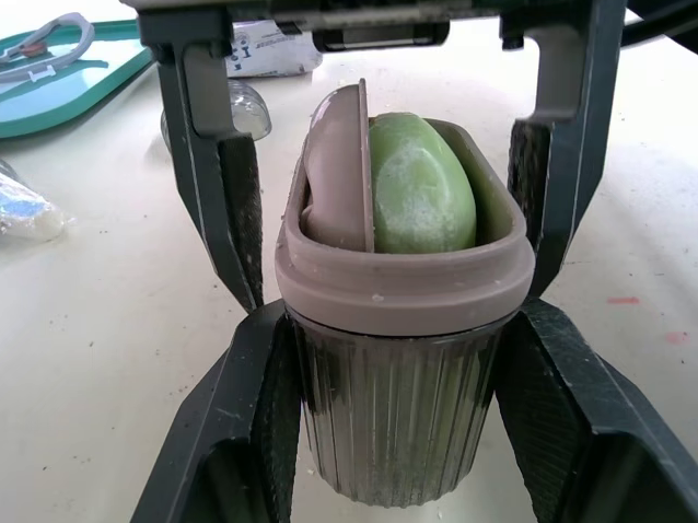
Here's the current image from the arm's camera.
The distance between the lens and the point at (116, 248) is 217 millimetres.
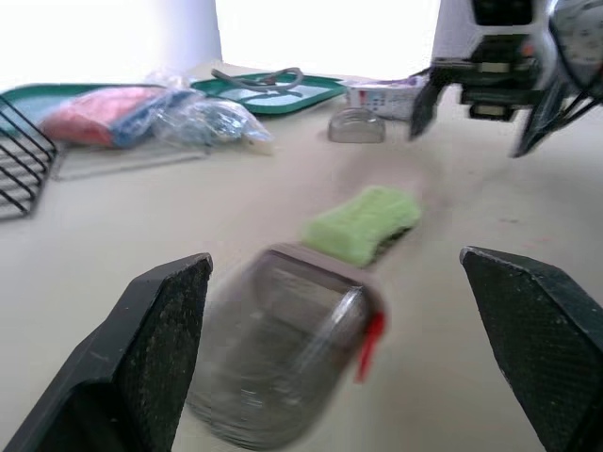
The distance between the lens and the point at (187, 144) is 423 millimetres.
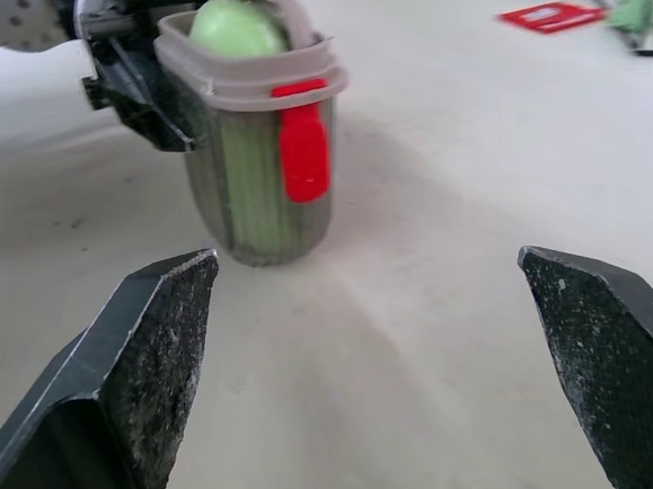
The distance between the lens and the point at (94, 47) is 183 millimetres.
